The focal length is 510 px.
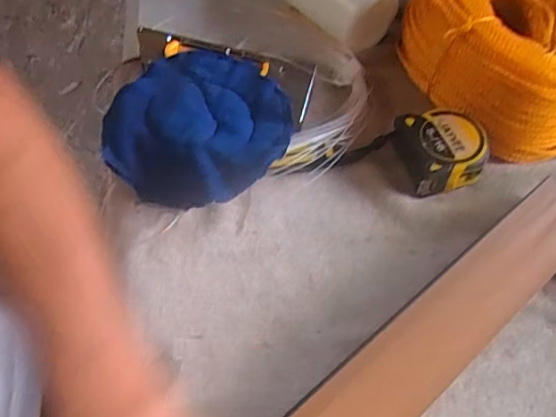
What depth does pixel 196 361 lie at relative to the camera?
0.333m

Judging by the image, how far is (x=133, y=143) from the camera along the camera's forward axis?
411 millimetres

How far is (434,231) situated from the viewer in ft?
1.314

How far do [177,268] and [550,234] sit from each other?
269mm

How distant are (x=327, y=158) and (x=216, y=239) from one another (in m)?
0.117

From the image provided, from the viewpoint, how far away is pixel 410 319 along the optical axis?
0.325 m

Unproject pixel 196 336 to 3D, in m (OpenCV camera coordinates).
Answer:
(-0.055, 0.086, 0.343)

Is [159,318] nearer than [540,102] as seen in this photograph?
Yes

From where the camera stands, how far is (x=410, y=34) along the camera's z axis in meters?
0.489

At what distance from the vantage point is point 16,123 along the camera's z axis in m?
0.279

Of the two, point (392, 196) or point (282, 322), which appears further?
point (392, 196)

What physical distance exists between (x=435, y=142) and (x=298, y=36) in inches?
7.80

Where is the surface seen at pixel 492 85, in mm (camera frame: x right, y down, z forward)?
(171, -98, 407)

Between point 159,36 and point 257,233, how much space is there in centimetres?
22.6

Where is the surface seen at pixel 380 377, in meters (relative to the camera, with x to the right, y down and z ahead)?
(0.061, 0.100, 0.302)

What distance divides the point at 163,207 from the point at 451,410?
0.248m

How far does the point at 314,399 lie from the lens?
0.294 m

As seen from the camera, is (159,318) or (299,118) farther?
(299,118)

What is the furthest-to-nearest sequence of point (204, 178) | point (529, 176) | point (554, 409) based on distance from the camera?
point (529, 176), point (204, 178), point (554, 409)

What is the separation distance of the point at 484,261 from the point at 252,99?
226mm

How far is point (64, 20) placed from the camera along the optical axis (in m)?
1.878

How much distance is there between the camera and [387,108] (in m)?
0.520

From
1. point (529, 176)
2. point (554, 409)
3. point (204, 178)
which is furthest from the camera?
point (529, 176)
